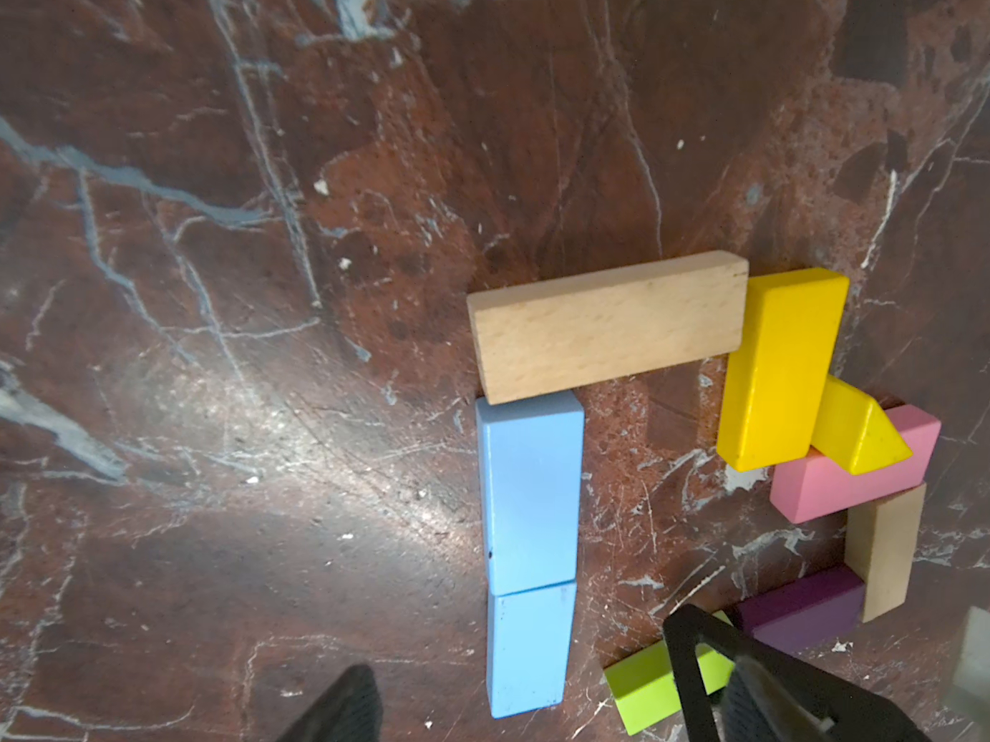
> how far left-right is the light blue block at (529, 617) relative to the hand
0.8 cm left
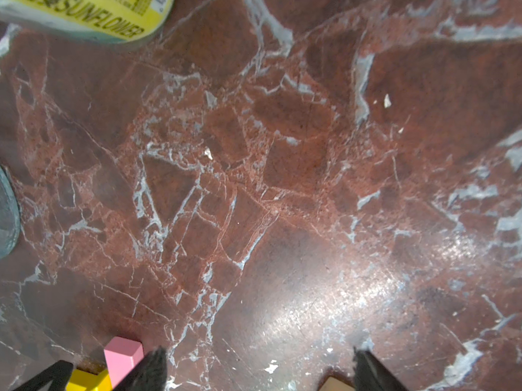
> how far left-right is the pink block relative to the hand
12.5 cm left
